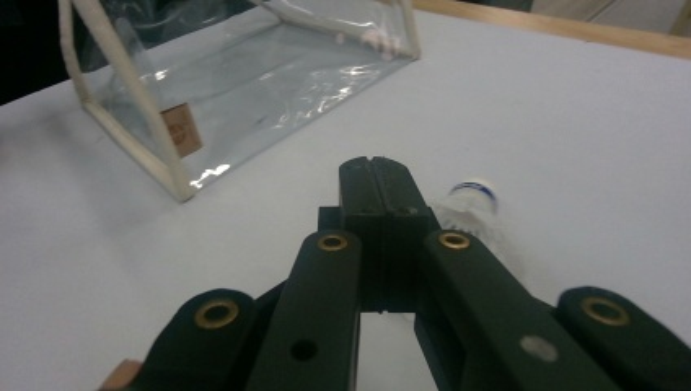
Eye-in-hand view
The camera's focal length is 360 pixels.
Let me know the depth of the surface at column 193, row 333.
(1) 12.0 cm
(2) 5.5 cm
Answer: 2
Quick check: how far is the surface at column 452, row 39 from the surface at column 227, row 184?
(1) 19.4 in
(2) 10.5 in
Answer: 2
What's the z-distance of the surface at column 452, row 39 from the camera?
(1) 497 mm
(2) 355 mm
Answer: 2
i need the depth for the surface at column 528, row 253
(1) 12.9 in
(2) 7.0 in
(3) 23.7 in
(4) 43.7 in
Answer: 2
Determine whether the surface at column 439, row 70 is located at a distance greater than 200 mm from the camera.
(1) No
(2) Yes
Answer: 2
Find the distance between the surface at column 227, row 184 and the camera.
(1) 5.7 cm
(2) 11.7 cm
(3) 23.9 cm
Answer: 3
